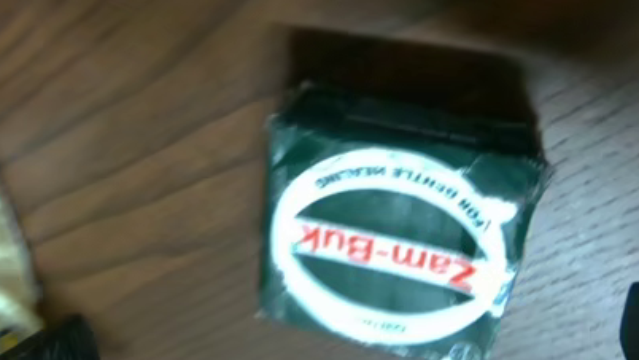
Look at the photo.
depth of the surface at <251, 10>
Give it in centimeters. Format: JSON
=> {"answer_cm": 13.2}
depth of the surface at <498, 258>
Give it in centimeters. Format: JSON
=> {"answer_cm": 11.3}
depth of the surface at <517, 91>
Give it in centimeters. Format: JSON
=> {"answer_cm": 12.3}
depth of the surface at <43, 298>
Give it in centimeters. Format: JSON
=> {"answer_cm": 20.1}
